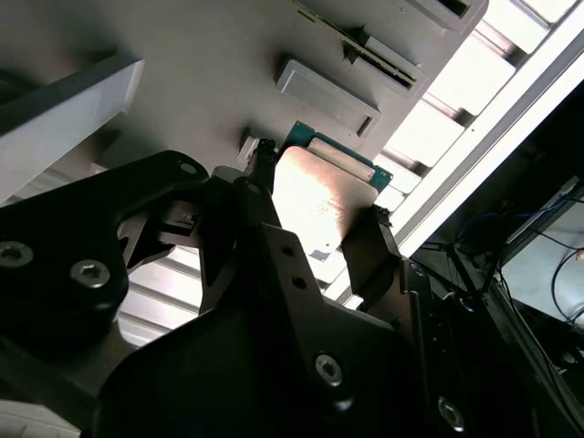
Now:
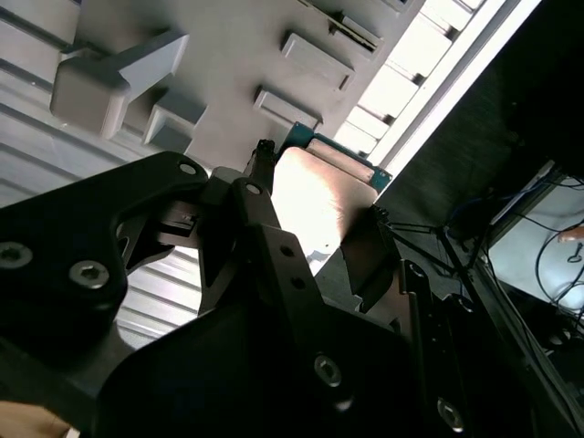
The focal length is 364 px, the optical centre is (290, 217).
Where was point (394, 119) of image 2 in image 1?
[429, 169]
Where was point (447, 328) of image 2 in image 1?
on the gripper
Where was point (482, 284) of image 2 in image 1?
[497, 308]
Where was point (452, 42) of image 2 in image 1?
[516, 69]
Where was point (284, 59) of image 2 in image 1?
[279, 95]
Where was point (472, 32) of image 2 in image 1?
[545, 57]
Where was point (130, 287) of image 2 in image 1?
hidden
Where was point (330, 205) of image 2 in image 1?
moved
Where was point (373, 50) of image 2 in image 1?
[410, 85]
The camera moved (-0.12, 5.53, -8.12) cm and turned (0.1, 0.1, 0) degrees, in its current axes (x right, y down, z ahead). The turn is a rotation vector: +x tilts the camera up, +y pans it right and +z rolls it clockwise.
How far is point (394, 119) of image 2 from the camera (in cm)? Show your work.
In image 1: (429, 169)
Lens distortion: small
With the camera's turn undone = (429, 169) rotated by (-0.1, -0.1, 0) degrees = (428, 170)
Disparity in y = 170 - 119 = 51 px
Pixels from centre = 170 - 217 = -47 px
Depth = (focal length * move down - pixels from centre * move ahead) / disparity = (364 * 5.53 - (-47) * (-8.12)) / 51 = (2012.92 - 381.64) / 51 = 1631.28 / 51 = 32.0 cm
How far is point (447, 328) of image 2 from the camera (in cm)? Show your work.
In image 1: it moves with the camera, so can't triangulate
Estimated depth ≈ 9.2 cm
